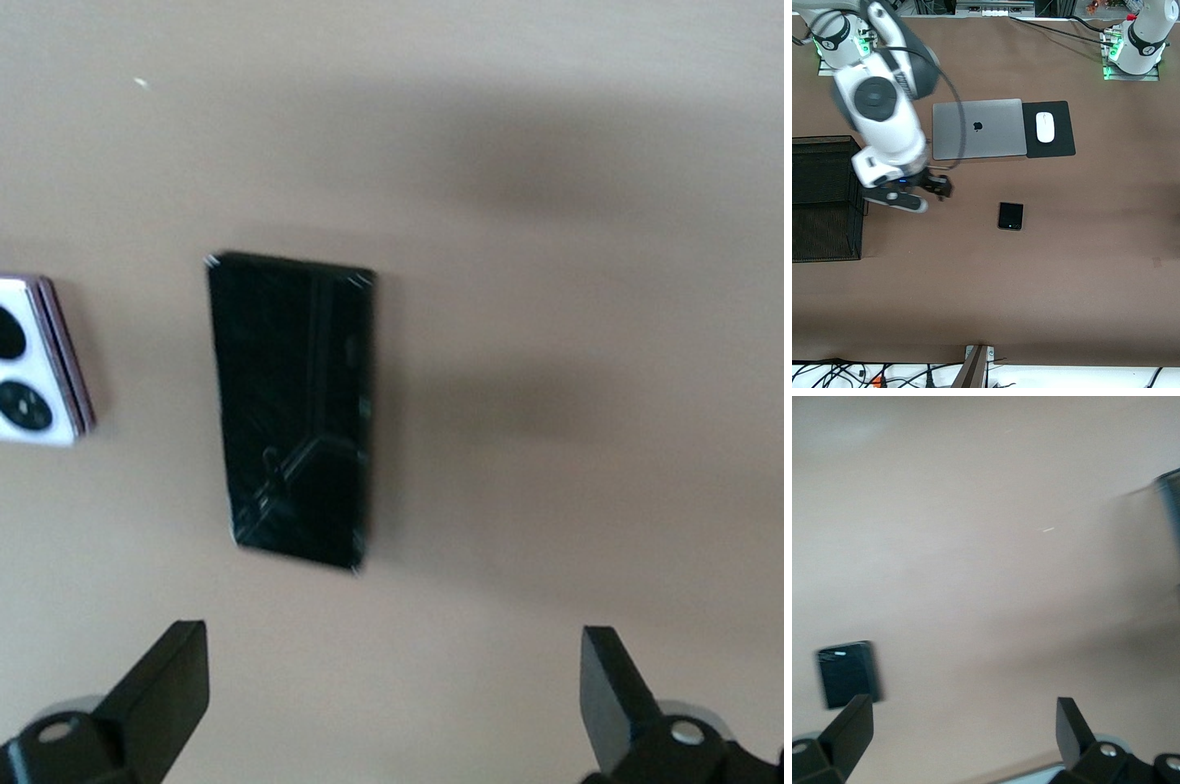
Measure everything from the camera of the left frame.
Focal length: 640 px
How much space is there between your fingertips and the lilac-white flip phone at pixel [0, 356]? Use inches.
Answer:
10.2 in
